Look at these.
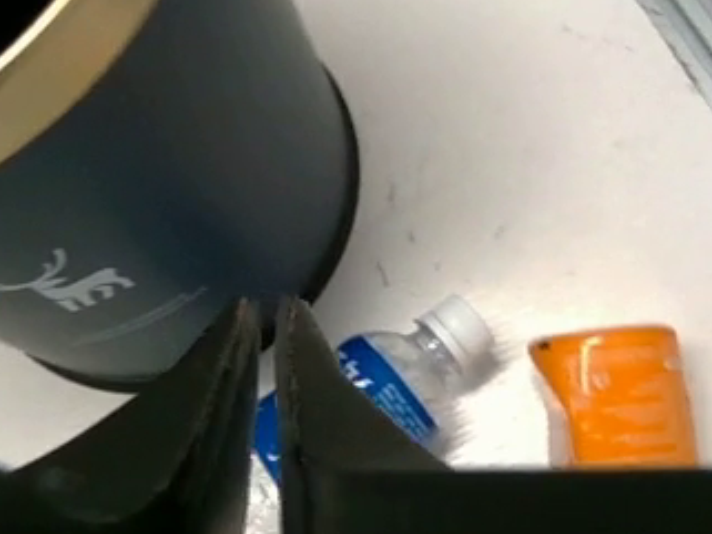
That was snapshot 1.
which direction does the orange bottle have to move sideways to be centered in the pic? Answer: Left
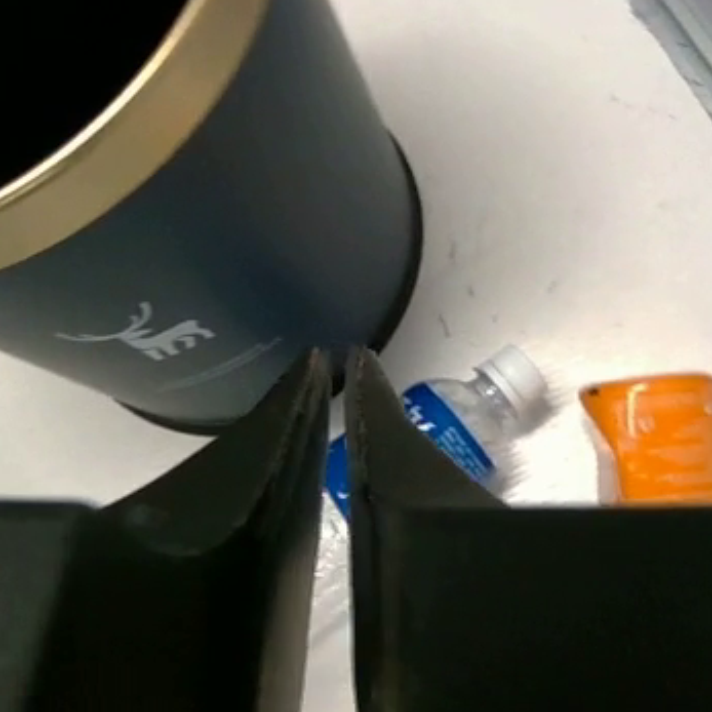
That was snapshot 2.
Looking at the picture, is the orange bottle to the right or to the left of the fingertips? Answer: Right
